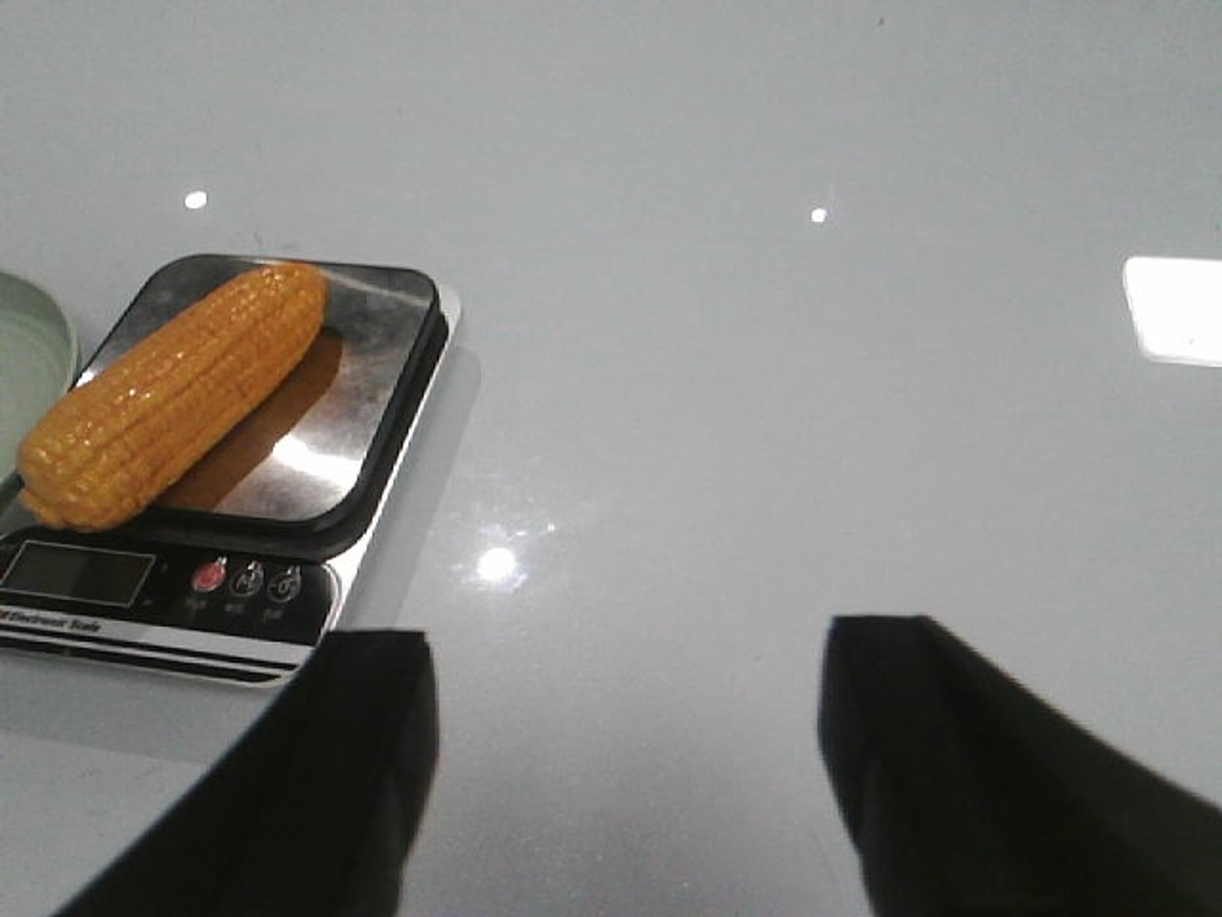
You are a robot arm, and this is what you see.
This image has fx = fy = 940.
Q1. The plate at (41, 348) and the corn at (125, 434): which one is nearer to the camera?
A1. the corn

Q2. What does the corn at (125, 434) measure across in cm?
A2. roughly 4.3 cm

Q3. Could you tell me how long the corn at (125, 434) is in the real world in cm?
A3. roughly 13.3 cm

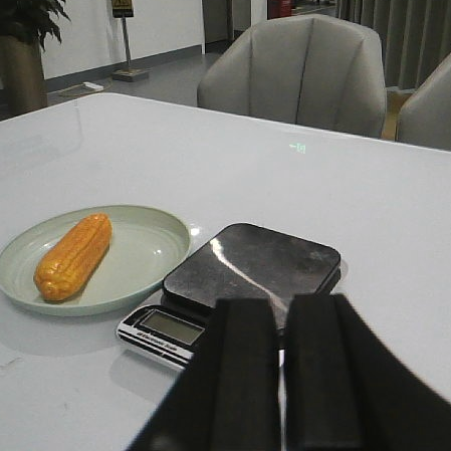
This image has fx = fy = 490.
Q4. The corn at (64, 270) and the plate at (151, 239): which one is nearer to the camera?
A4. the corn

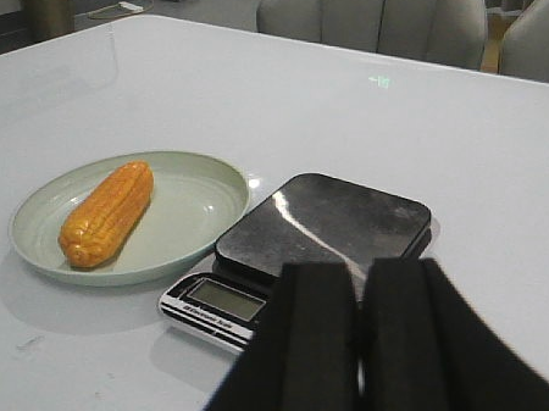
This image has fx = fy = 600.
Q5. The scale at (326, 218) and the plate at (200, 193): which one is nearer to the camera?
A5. the scale

